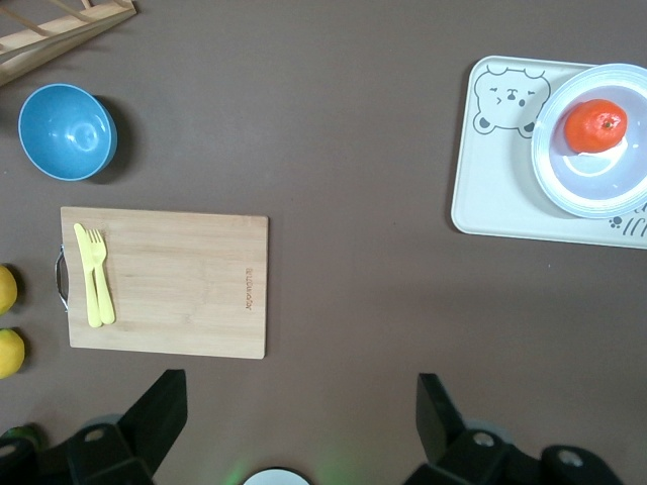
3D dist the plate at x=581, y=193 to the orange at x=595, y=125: 0.116 meters
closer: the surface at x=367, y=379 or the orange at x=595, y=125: The orange at x=595, y=125
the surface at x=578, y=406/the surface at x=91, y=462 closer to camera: The surface at x=91, y=462
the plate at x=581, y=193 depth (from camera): 0.610 meters
